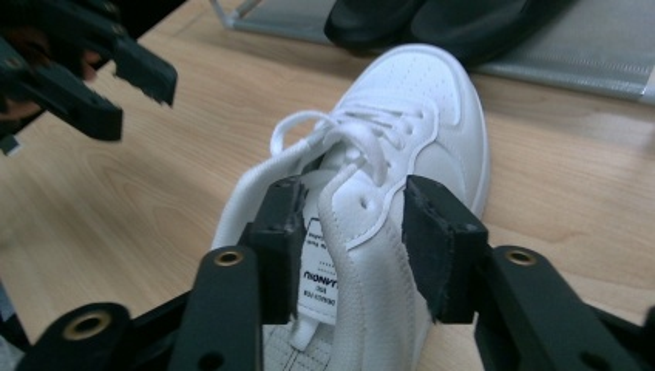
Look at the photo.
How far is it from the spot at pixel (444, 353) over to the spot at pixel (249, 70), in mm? 332
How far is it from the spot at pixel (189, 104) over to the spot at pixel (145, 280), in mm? 202
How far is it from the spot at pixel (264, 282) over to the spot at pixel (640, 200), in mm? 221
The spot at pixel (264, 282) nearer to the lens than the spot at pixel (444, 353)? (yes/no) Yes
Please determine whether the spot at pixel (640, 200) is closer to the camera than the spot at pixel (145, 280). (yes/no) Yes
